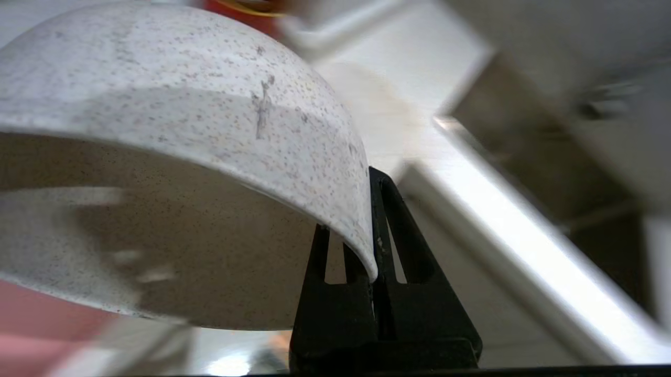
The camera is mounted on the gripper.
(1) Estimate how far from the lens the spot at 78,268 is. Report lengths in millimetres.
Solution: Measured from the camera, the spot at 78,268 is 149 mm away.
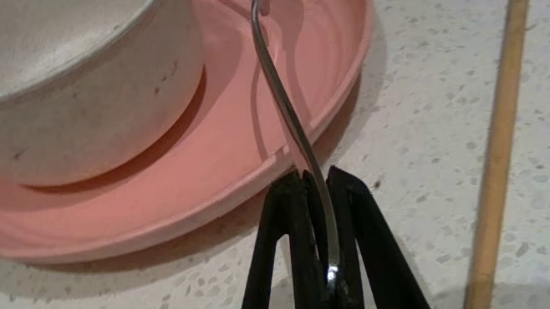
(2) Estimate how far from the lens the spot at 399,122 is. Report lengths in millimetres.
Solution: Measured from the camera, the spot at 399,122 is 201 mm away.
